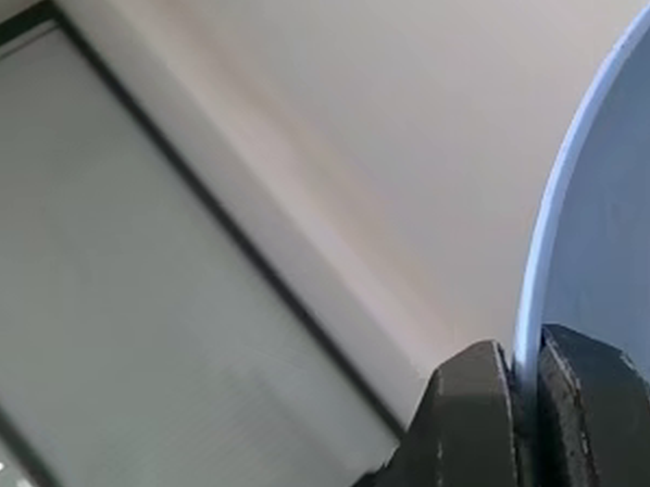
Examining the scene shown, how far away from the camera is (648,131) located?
4.51 inches

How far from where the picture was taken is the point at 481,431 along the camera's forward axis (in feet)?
0.24

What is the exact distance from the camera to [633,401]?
7.4cm

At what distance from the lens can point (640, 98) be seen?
11.2cm

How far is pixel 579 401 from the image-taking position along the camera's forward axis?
7.5 centimetres

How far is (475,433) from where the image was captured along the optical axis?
7.3 centimetres

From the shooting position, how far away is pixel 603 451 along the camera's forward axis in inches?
2.71

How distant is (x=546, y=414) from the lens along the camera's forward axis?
80mm
